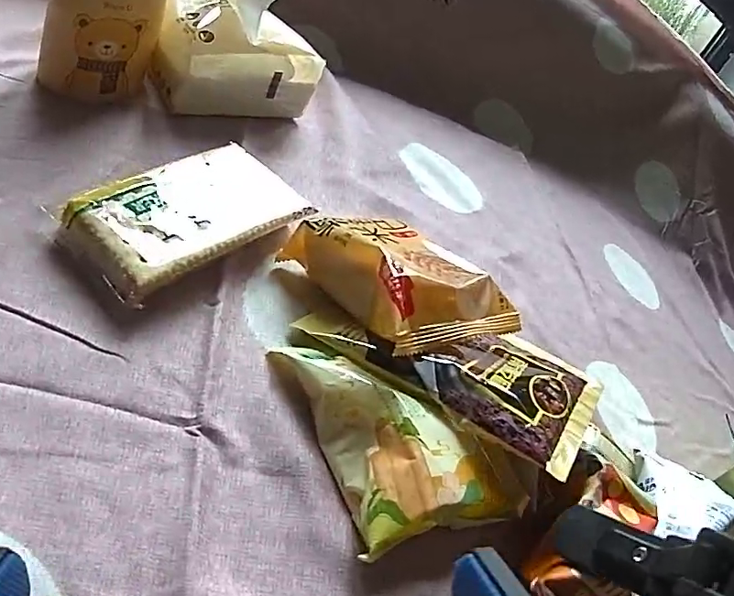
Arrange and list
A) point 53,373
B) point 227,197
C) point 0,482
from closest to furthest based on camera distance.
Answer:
point 0,482
point 53,373
point 227,197

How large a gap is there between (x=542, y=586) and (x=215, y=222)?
190 millimetres

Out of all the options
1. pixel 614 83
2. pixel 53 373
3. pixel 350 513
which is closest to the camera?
pixel 53 373

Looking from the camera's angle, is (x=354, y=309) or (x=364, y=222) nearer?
(x=354, y=309)

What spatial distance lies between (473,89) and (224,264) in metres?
0.388

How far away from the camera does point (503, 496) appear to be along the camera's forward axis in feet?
0.664

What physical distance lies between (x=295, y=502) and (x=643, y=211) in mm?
538

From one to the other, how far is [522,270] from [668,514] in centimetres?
18.3

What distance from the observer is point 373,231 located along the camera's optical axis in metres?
0.257

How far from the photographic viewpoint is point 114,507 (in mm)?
148

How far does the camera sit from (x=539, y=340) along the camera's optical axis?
314mm

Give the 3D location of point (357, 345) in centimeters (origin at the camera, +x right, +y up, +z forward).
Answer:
(-0.4, -1.9, 22.0)

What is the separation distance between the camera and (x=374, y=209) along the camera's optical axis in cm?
31.7

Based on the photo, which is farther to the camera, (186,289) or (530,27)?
(530,27)

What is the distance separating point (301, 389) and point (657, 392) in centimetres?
27.4

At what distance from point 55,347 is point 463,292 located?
6.33 inches

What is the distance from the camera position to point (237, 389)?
0.199m

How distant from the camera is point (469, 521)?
0.197 metres

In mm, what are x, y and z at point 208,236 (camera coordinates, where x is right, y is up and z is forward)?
(-63, 26, 222)

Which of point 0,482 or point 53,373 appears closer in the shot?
point 0,482

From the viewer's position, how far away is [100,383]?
0.174 meters

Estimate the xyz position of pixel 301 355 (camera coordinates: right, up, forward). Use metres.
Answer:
(-0.024, -0.022, 0.210)

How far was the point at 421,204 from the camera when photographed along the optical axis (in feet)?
1.150
